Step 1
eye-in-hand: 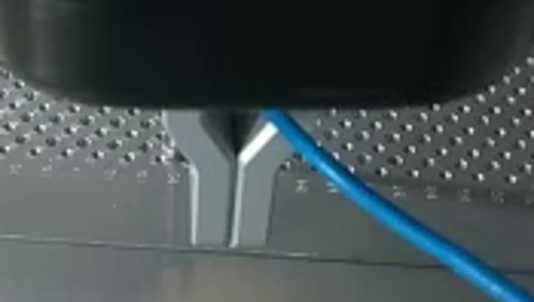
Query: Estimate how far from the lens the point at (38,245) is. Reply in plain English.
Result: 0.529 meters, roughly.
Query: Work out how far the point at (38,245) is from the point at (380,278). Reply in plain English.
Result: 0.199 meters
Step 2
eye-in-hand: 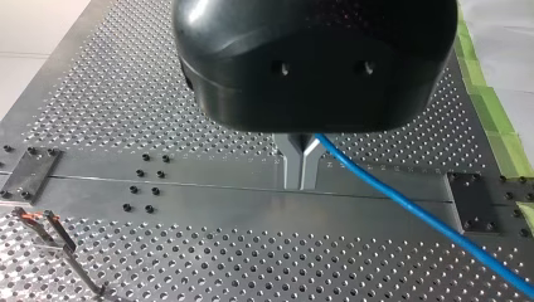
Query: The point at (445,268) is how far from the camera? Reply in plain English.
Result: Somewhere near 0.470 meters.
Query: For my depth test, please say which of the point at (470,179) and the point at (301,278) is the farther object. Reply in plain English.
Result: That would be the point at (470,179).
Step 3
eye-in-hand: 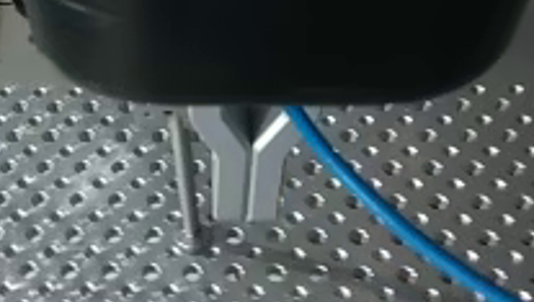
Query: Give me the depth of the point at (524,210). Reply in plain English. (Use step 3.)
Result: About 0.395 meters.
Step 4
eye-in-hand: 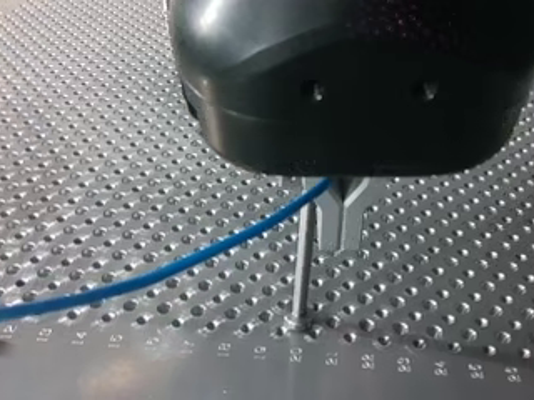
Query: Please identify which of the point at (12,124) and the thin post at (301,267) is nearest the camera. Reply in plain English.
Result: Closer: the thin post at (301,267)
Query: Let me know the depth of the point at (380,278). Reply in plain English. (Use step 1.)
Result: The depth is 0.540 meters.
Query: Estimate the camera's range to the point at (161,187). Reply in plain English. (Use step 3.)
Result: Maybe 0.399 meters.
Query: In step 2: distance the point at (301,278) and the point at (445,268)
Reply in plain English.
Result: The distance is about 0.177 meters.
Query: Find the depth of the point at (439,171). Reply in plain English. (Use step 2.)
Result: About 0.570 meters.
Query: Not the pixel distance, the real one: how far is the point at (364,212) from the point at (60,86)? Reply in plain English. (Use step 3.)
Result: 0.183 meters
